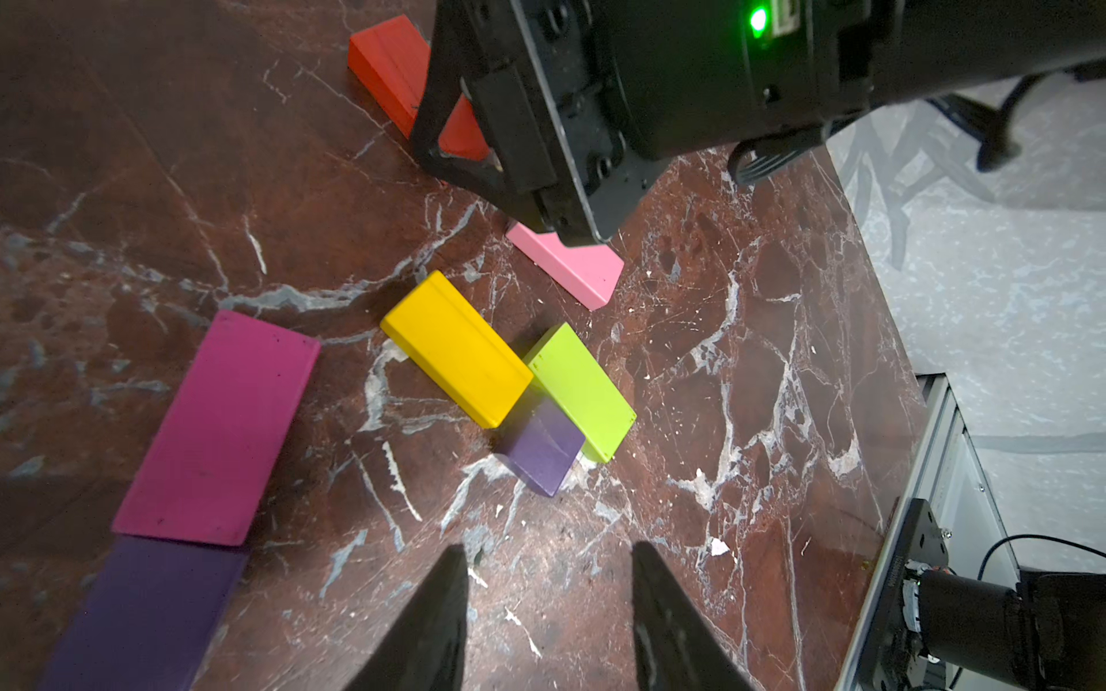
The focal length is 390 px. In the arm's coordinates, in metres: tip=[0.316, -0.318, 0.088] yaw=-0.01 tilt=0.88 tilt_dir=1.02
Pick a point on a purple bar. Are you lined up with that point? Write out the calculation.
Purple bar: at (140, 631)
Where the gripper would land if it went straight down: (452, 519)
Error right in the image ~ -0.085 m
Error up in the image ~ -0.016 m
Image right, in the arm's axes = (cos(yaw), sin(yaw)) = (cos(-0.01), sin(-0.01)) = (1.000, -0.010)
Image up, in the arm's axes = (-sin(yaw), cos(yaw)) = (0.010, 1.000)
Move = error right * image right + error up * image up = -0.085 * (1.000, -0.010) + (-0.016) * (0.010, 1.000) = (-0.085, -0.015) m
Goal = tip + move = (0.316, -0.318) + (-0.085, -0.015) = (0.231, -0.333) m
Length of the move = sqrt((-0.085)**2 + (-0.015)**2) = 0.086 m
Lined up (within 0.02 m)? 0.086 >= 0.02, so no
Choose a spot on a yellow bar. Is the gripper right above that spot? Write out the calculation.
Yellow bar: at (432, 325)
Where the gripper would land if it went straight down: (452, 519)
Error right in the image ~ -0.019 m
Error up in the image ~ 0.070 m
Image right, in the arm's axes = (cos(yaw), sin(yaw)) = (cos(-0.01), sin(-0.01)) = (1.000, -0.010)
Image up, in the arm's axes = (-sin(yaw), cos(yaw)) = (0.010, 1.000)
Move = error right * image right + error up * image up = -0.019 * (1.000, -0.010) + 0.070 * (0.010, 1.000) = (-0.018, 0.070) m
Goal = tip + move = (0.316, -0.318) + (-0.018, 0.070) = (0.298, -0.248) m
Length of the move = sqrt((-0.018)**2 + 0.070**2) = 0.072 m
Lined up (within 0.02 m)? 0.072 >= 0.02, so no
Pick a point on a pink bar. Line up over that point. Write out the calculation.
Pink bar: at (201, 478)
Where the gripper would land if it went straight down: (452, 519)
Error right in the image ~ -0.079 m
Error up in the image ~ 0.018 m
Image right, in the arm's axes = (cos(yaw), sin(yaw)) = (cos(-0.01), sin(-0.01)) = (1.000, -0.010)
Image up, in the arm's axes = (-sin(yaw), cos(yaw)) = (0.010, 1.000)
Move = error right * image right + error up * image up = -0.079 * (1.000, -0.010) + 0.018 * (0.010, 1.000) = (-0.079, 0.019) m
Goal = tip + move = (0.316, -0.318) + (-0.079, 0.019) = (0.237, -0.299) m
Length of the move = sqrt((-0.079)**2 + 0.019**2) = 0.081 m
Lined up to begin with (within 0.02 m)? 0.081 >= 0.02, so no
